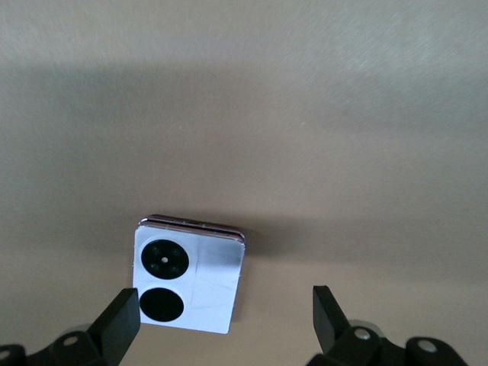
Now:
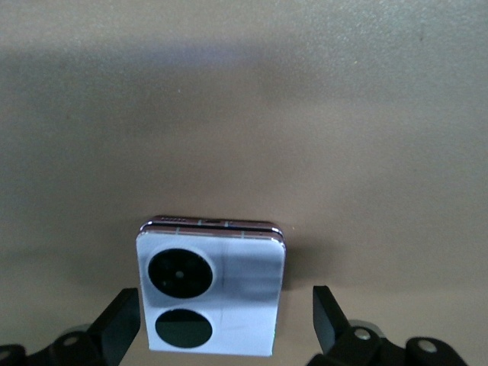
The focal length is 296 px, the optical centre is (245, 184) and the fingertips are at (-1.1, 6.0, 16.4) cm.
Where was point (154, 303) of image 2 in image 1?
[142, 281]
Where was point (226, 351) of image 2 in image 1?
[193, 326]
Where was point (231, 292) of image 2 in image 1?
[201, 277]
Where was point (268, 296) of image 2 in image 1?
[229, 283]
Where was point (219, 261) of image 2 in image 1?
[195, 252]
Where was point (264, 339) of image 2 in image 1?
[223, 319]
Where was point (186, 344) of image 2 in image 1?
[162, 318]
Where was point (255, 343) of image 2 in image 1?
[216, 322]
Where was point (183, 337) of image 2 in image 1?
[160, 312]
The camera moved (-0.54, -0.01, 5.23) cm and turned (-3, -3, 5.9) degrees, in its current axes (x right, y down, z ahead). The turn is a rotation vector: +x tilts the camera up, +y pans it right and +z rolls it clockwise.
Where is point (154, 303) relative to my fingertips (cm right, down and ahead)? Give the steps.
In image 1: (142, 281)
Lens distortion: small
Without the rotation = (142, 281) rotated by (3, 3, -5.9) degrees = (170, 272)
Parallax in y = 272 − 303 = -31 px
Pixels from centre = 272 − 184 = 88 px
Depth = (focal length × move down − pixels from centre × move ahead) ÷ parallax = (296 × (-0.01) − 88 × 5.23) ÷ (-31) = (-2.96 − 460.24) ÷ (-31) = -463.2 ÷ (-31) = 14.9 cm
Right of the camera = (x − centre x) × depth ÷ focal length = (154 − 245) × 14.9 ÷ 296 = -4.6 cm
Down from the camera = (y − centre y) × depth ÷ focal length = (303 − 184) × 14.9 ÷ 296 = 6.0 cm
Offset = (right, down, depth) − fingertips = (-4.6, 6.0, 14.9) − (-1.1, 6.0, 16.4) = (-3.5, 0.0, -1.5) cm
Would closing now pinch that exact spot? maybe
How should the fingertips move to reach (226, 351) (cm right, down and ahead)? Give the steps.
In image 1: (193, 326)
Lens distortion: small
Without the rotation = (193, 326) rotated by (3, 3, -5.9) degrees = (223, 310)
Parallax in y = 310 − 351 = -41 px
Pixels from centre = 310 − 184 = 126 px
Depth = (focal length × move down − pixels from centre × move ahead) ÷ parallax = (296 × (-0.01) − 126 × 5.23) ÷ (-41) = (-2.96 − 658.98) ÷ (-41) = -661.94 ÷ (-41) = 16.1 cm
Right of the camera = (x − centre x) × depth ÷ focal length = (226 − 245) × 16.1 ÷ 296 = -1.0 cm
Down from the camera = (y − centre y) × depth ÷ focal length = (351 − 184) × 16.1 ÷ 296 = 9.1 cm
Offset = (right, down, depth) − fingertips = (-1.0, 9.1, 16.1) − (-1.1, 6.0, 16.4) = (0.1, 3.1, -0.3) cm
Would closing now pinch that exact spot? no
